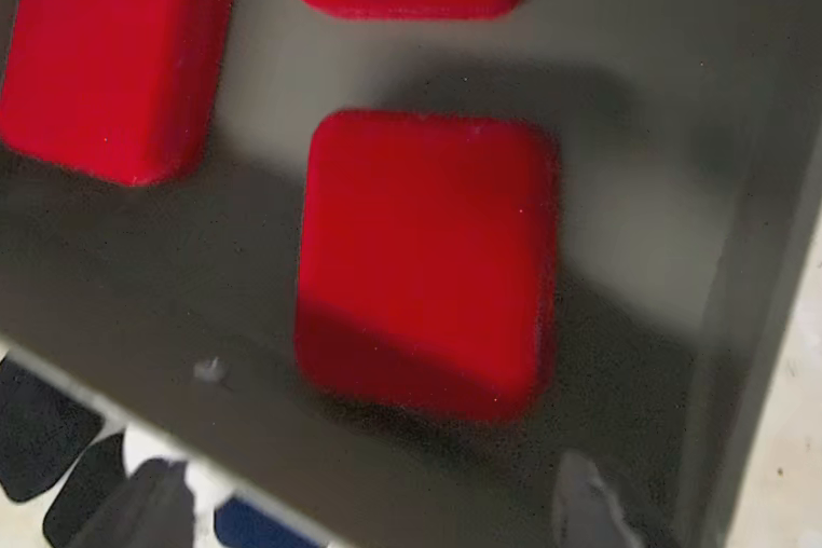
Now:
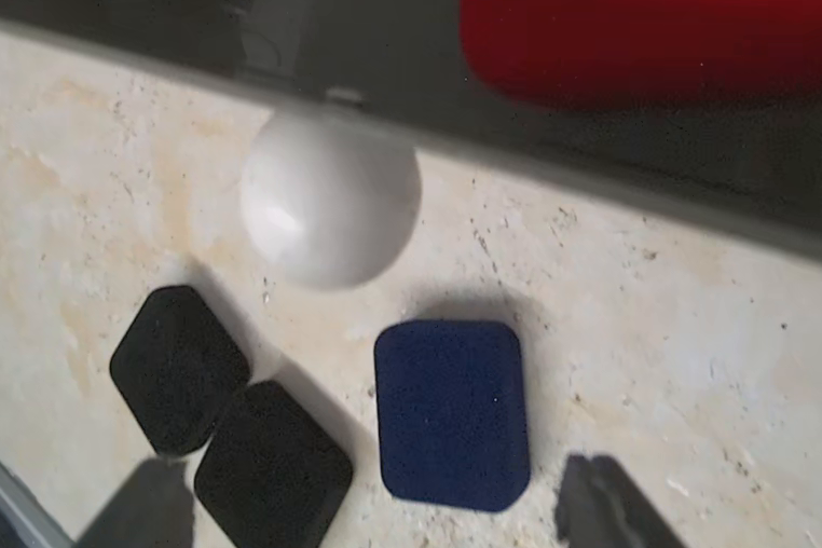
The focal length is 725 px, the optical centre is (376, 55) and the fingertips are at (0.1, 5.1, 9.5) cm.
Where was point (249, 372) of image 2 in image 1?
[100, 429]
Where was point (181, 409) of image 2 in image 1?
[36, 458]
